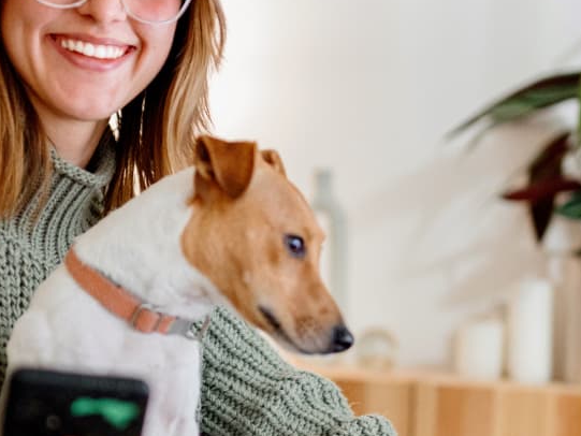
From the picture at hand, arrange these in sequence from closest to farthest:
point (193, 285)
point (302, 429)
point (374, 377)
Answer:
point (193, 285) < point (302, 429) < point (374, 377)

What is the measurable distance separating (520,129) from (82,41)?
1609mm

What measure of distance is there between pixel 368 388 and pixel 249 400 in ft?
3.72

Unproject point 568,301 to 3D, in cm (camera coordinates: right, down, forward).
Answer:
(50, 15, 248)

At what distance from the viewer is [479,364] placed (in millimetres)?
2508

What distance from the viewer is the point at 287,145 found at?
2.83 meters

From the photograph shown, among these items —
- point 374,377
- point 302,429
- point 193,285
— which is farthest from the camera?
point 374,377

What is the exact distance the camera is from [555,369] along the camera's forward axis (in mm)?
2608

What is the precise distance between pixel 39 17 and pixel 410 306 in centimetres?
167

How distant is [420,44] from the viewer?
275cm

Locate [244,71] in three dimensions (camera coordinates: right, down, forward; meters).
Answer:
(-0.10, -0.31, 2.86)

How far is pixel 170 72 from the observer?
1333mm

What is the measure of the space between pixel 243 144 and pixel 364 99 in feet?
6.15

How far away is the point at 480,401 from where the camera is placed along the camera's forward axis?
238cm

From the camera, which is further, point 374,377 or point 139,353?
point 374,377

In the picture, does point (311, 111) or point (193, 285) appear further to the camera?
point (311, 111)

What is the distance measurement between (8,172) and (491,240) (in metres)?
1.65

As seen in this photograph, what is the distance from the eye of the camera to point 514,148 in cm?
267

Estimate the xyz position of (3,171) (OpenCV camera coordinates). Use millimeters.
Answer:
(-252, -41, 1173)

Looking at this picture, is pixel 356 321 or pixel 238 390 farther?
pixel 356 321

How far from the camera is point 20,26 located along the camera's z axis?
1190mm

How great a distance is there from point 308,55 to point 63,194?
1.62 metres

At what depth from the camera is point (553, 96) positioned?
2.47 meters
